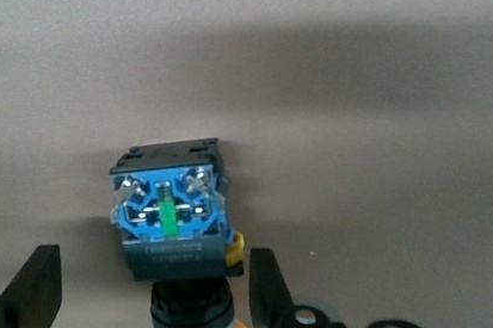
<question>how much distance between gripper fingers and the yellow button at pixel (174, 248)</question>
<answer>2.8 cm</answer>
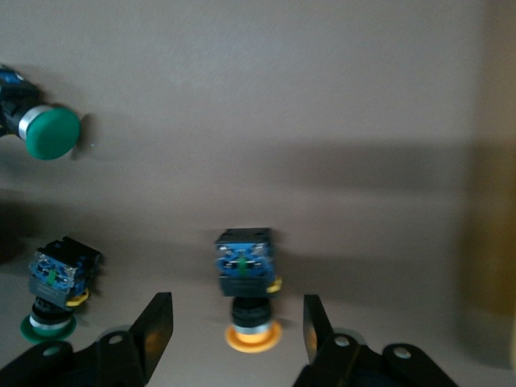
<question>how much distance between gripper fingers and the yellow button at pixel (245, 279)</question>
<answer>3.3 cm</answer>
